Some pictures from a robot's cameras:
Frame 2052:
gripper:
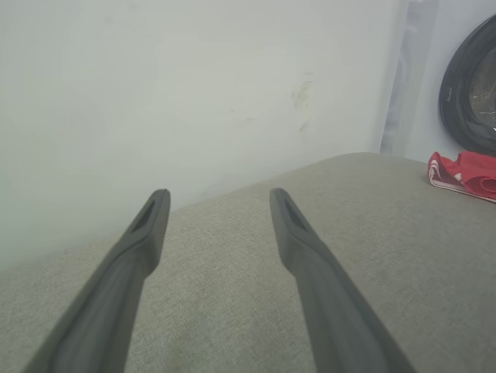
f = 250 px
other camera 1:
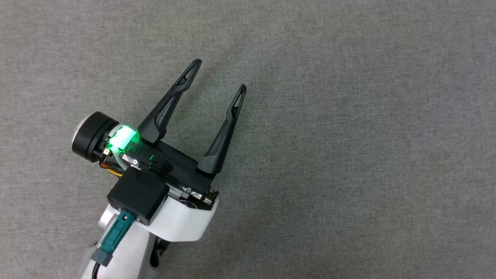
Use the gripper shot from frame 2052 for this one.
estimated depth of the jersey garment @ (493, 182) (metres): 0.347
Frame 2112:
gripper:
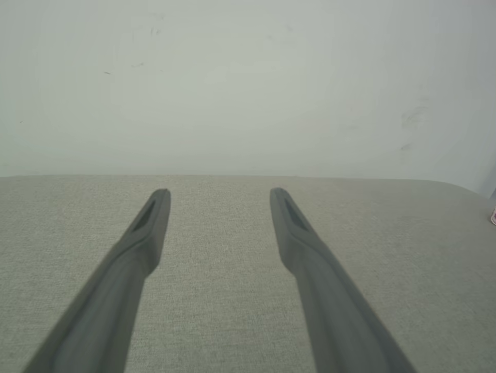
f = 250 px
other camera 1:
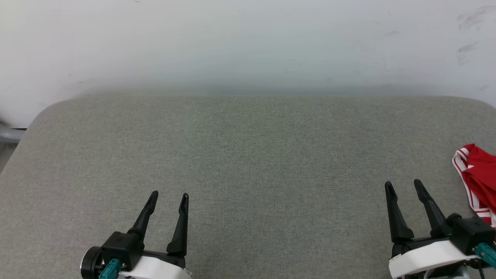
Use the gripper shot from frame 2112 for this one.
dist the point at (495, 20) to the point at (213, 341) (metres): 1.024
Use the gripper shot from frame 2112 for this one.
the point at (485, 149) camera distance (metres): 0.907
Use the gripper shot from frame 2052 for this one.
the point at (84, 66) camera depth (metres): 0.370
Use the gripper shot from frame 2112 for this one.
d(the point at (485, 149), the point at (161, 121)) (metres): 1.091
